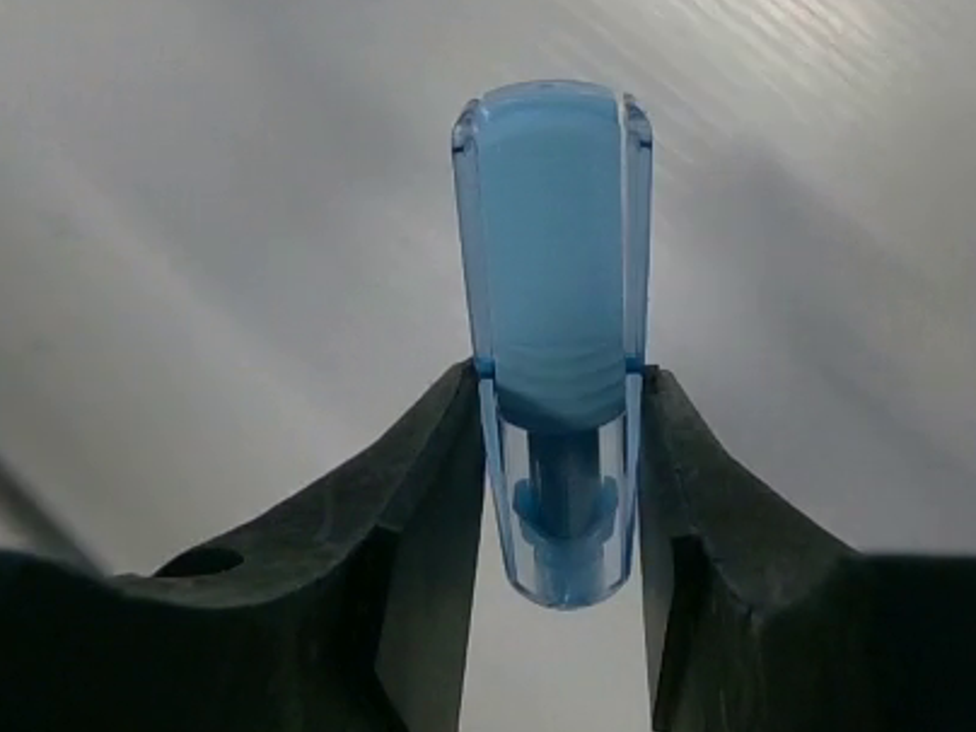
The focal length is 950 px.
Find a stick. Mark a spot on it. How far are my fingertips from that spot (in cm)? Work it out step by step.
Where the fingertips would meet: at (561, 390), depth ≈ 14.9 cm
Stick: at (554, 240), depth ≈ 12.3 cm
Forward = object depth - fingertip depth = 12.3 - 14.9 = -2.6 cm
Right of the fingertips ≈ 0.0 cm
Down from the fingertips ≈ -2.3 cm
Straight-line distance = √(forward² + right² + down²) = √((-2.6)² + 0.0² + (-2.3)²) = 3.5 cm
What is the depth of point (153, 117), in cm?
28.2
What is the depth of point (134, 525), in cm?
30.6
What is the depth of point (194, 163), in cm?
27.9
